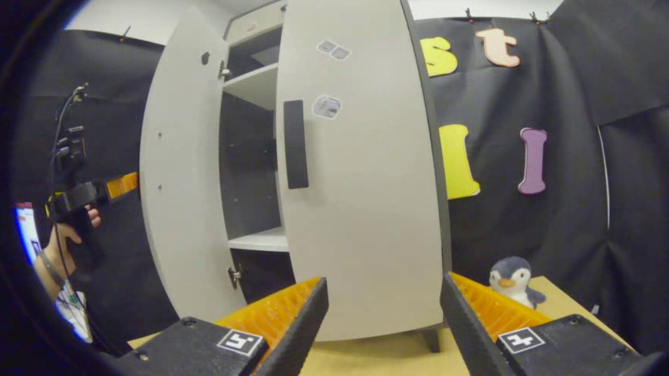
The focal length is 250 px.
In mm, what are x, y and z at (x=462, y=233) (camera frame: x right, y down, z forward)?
(479, 203, 830)

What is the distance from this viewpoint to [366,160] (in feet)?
1.26

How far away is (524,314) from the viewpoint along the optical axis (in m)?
0.07

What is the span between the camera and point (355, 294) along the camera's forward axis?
0.38m

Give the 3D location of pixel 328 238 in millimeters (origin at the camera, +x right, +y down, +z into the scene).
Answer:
(-11, 92, 390)

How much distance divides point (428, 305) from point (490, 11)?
1402 mm

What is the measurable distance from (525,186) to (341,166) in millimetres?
773

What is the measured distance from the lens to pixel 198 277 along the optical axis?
44.2cm

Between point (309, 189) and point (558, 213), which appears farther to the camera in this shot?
point (558, 213)

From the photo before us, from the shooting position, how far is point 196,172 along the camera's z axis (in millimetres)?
483

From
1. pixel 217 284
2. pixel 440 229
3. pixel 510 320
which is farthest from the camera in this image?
pixel 217 284

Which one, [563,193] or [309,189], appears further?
[563,193]

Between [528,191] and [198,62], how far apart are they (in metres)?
1.15

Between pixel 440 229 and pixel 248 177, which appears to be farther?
pixel 248 177

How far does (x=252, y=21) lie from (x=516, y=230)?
1217 millimetres

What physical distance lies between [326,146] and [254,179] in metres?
0.38

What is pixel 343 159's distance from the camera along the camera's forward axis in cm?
39.1

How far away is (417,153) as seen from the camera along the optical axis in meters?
0.37

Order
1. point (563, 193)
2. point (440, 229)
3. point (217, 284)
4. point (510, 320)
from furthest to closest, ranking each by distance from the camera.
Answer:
1. point (563, 193)
2. point (217, 284)
3. point (440, 229)
4. point (510, 320)

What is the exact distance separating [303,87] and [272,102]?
362mm

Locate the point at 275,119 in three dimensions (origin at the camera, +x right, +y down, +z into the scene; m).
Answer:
(-0.215, -0.268, 0.818)

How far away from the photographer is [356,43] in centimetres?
38.9

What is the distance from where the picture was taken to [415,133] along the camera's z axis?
0.37 m
